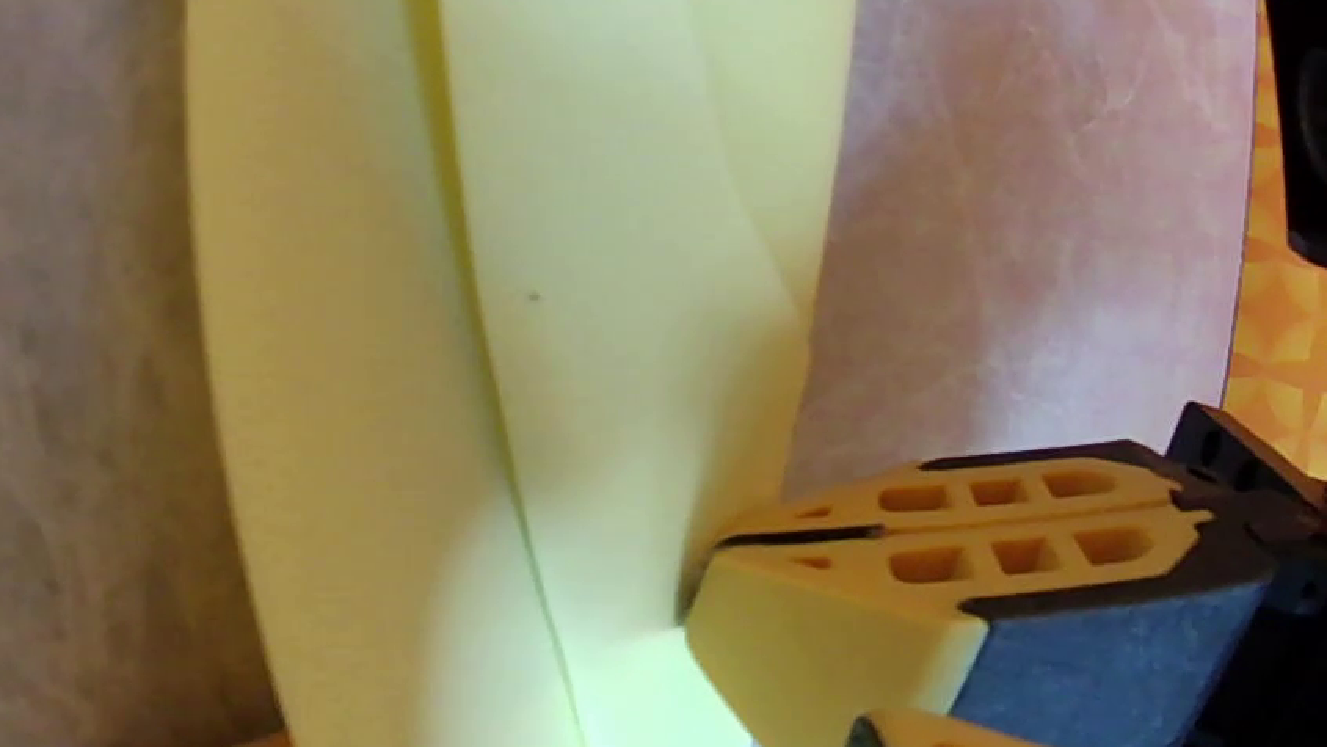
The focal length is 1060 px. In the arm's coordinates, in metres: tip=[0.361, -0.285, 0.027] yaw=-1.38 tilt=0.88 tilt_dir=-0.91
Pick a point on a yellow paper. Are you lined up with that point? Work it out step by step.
Yellow paper: at (640, 311)
Going straight down, the gripper lands at: (454, 663)
Gap right in the image: about 0.028 m
Gap up in the image: about 0.032 m
Image right, in the arm's axes = (cos(yaw), sin(yaw)) = (cos(-1.38), sin(-1.38)) = (0.190, -0.982)
Image up, in the arm's axes = (-sin(yaw), cos(yaw)) = (0.982, 0.190)
Move = gap right * image right + gap up * image up = 0.028 * (0.190, -0.982) + 0.032 * (0.982, 0.190) = (0.037, -0.021) m
Goal = tip + move = (0.361, -0.285) + (0.037, -0.021) = (0.398, -0.306) m
Distance to move = sqrt(0.037^2 + (-0.021)^2) = 0.043 m
Lined up (within 0.02 m)? 0.043 >= 0.02, so no
